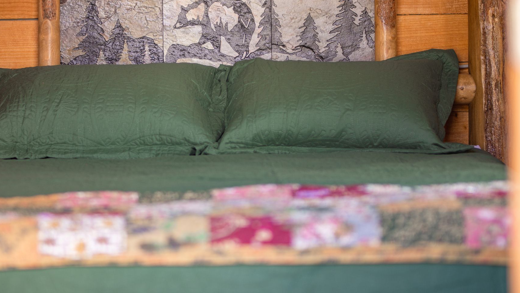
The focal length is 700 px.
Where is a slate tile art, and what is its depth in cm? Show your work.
Location: (216, 18)
Edge pixels: (60, 20), (372, 16)
Size in the image = √((372 - 60)² + (20 - 16)²) = 312 px
Real size ≈ 94.3 cm
Depth = focal length · real size / size in the image = 700 · 94.3 / 312 = 211.6 cm
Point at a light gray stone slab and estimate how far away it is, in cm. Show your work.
Location: (110, 11)
Edge pixels: (60, 13), (161, 22)
Size in the image = √((161 - 60)² + (22 - 13)²) = 101 px
Real size ≈ 30.7 cm
Depth = focal length · real size / size in the image = 700 · 30.7 / 101 = 212.8 cm
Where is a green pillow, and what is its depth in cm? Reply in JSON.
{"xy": [97, 112], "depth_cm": 175.1}
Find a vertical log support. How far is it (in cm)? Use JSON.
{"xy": [487, 35], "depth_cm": 205.3}
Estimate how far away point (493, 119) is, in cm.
203.3
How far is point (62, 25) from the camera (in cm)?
213.2
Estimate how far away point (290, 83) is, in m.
1.808
